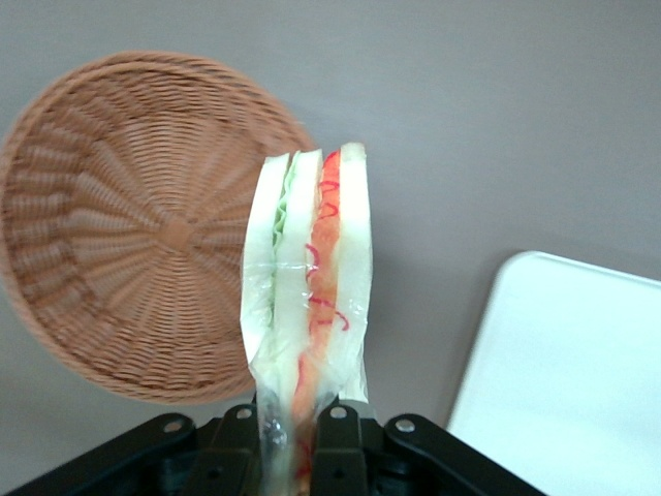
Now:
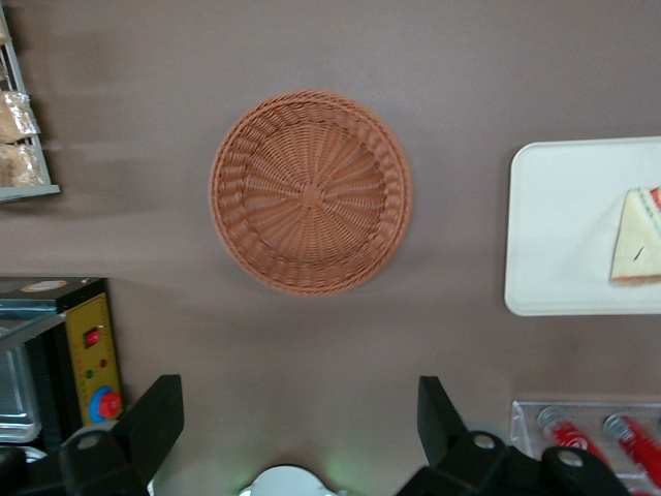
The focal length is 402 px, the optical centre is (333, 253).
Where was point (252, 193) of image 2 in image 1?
[85, 203]
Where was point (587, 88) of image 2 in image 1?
[636, 194]
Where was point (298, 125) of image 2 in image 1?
[186, 116]
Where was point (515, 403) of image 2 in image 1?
out of view
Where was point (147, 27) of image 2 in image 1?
out of view
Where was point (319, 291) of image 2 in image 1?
[144, 395]
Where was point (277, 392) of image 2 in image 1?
out of view
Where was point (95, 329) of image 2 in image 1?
out of view
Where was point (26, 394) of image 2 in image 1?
out of view
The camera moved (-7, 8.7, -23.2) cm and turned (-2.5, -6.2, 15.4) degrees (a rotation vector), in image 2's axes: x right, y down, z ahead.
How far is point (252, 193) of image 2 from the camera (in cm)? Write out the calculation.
In image 1: (85, 203)
Lens distortion: small
Corrected for the turn = (85, 203) rotated by (2.5, 6.2, -15.4) degrees = (134, 247)
Parallax in x = 134 - 252 = -118 px
Pixels from centre = 134 - 333 = -199 px
Depth = (focal length × move right - pixels from centre × move ahead) / parallax = (402 × (-7) - (-199) × (-23.2)) / (-118) = (-2814 - 4616.8) / (-118) = -7430.8 / (-118) = 63.0 cm
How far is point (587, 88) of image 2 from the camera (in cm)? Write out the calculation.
In image 1: (636, 194)
Lens distortion: small
Corrected for the turn = (636, 194) rotated by (2.5, 6.2, -15.4) degrees = (682, 77)
Parallax in x = 682 - 587 = 95 px
Pixels from centre = 682 - 333 = 349 px
Depth = (focal length × move right - pixels from centre × move ahead) / parallax = (402 × (-7) - 349 × (-23.2)) / 95 = (-2814 - (-8096.8)) / 95 = 5282.8 / 95 = 55.6 cm
